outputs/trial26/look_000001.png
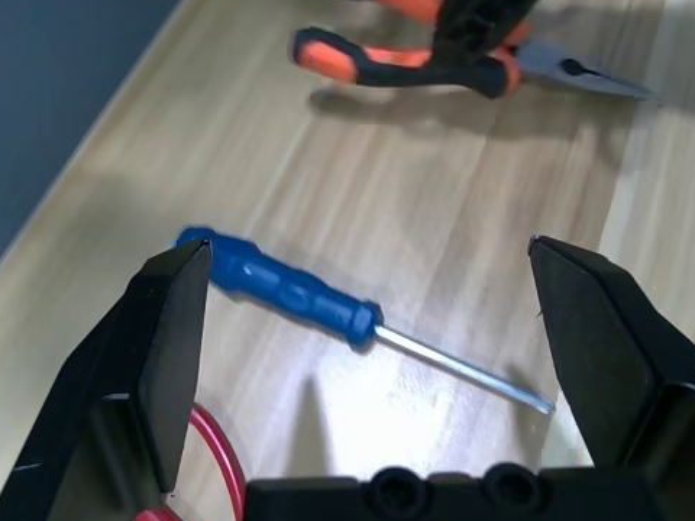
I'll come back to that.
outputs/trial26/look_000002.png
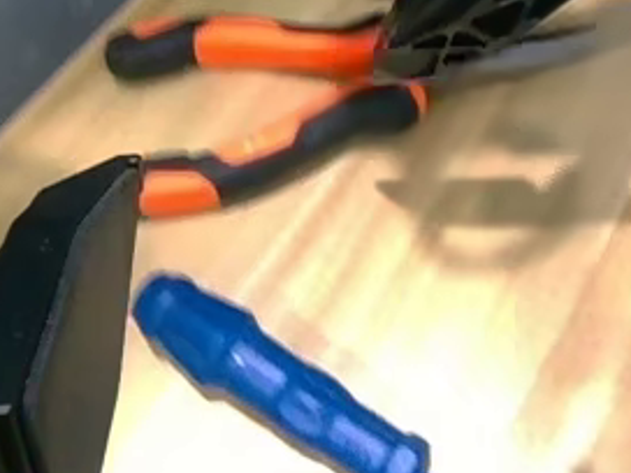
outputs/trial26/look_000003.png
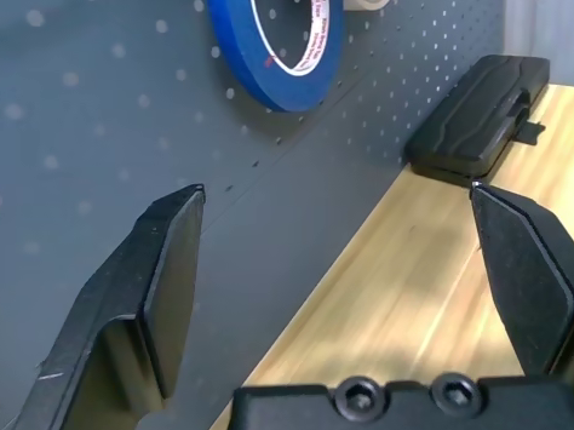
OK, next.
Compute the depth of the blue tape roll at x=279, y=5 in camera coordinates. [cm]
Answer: approx. 28.8 centimeters
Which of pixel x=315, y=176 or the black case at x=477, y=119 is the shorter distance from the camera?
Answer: pixel x=315, y=176
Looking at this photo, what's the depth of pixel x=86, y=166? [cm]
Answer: approx. 21.8 centimeters
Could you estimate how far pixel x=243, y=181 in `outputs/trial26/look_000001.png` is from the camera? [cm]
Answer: approx. 28.2 centimeters
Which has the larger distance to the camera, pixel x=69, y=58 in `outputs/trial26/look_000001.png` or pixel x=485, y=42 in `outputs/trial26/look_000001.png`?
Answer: pixel x=69, y=58 in `outputs/trial26/look_000001.png`
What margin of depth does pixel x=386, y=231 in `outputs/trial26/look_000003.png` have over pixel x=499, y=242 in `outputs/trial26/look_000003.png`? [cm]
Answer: approx. 33.5 centimeters
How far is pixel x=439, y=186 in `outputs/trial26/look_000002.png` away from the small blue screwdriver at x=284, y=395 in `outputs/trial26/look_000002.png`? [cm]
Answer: approx. 9.1 centimeters
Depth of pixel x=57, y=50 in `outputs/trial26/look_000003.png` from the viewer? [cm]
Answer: approx. 19.4 centimeters
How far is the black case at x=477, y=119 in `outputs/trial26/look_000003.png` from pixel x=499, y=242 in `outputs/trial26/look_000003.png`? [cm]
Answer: approx. 43.4 centimeters
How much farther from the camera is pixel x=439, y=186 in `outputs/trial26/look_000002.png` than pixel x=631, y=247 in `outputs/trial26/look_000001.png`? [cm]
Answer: 4.7 centimeters
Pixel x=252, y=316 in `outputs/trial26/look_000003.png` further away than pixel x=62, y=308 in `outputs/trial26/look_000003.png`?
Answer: yes
